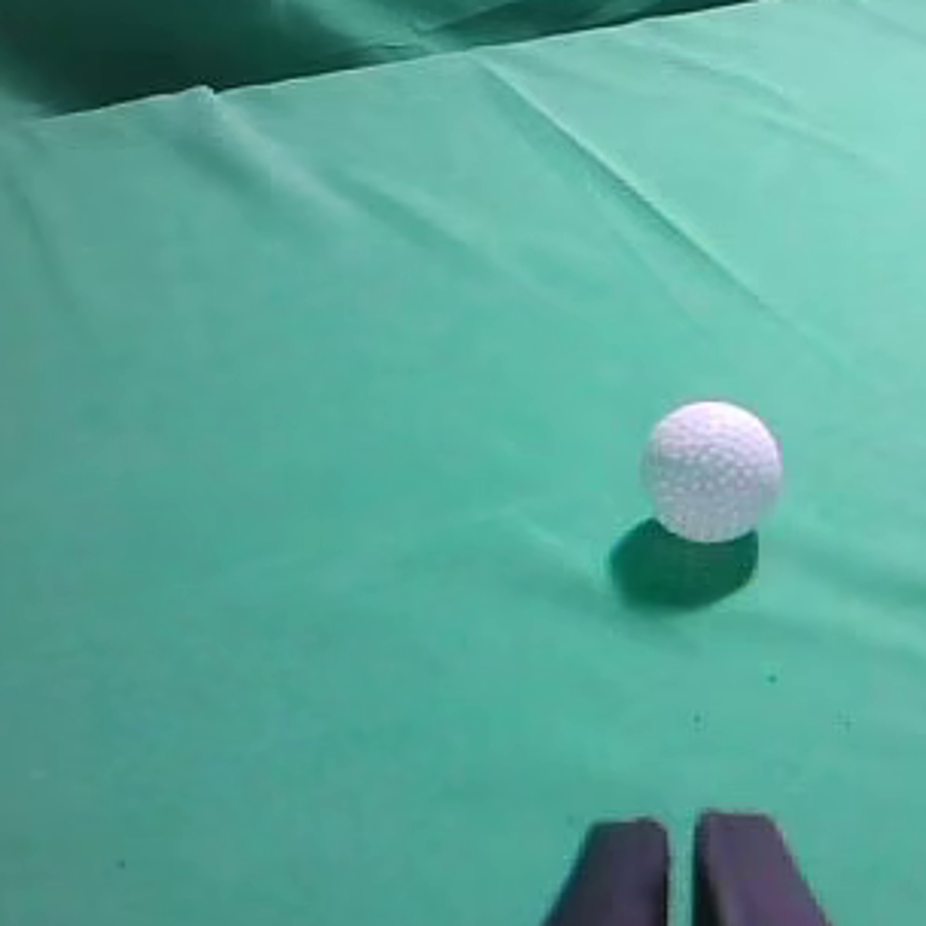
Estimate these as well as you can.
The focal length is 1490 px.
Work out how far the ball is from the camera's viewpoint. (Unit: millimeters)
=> approx. 409 millimeters
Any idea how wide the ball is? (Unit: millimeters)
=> approx. 38 millimeters
